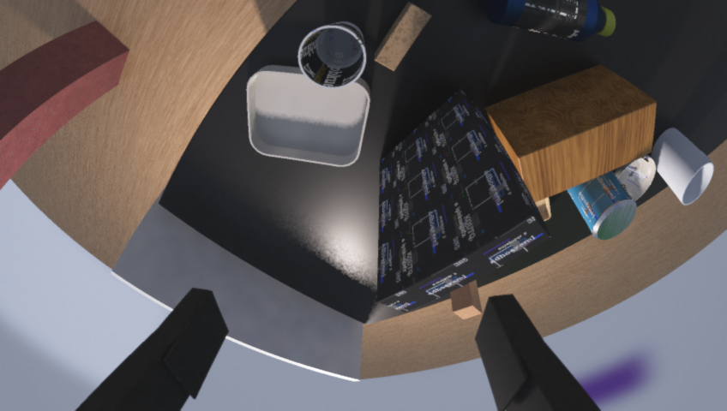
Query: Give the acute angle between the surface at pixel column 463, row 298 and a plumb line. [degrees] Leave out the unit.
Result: 0
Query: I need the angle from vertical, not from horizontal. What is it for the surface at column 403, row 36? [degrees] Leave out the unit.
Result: 90
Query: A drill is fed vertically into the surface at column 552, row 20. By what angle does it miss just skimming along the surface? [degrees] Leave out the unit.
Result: 59
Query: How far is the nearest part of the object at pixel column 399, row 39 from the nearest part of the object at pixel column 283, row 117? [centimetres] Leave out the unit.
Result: 3.0
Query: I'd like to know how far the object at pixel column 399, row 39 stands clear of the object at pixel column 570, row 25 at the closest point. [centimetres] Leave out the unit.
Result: 5.4
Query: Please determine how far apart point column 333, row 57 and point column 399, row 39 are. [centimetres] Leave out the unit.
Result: 6.8
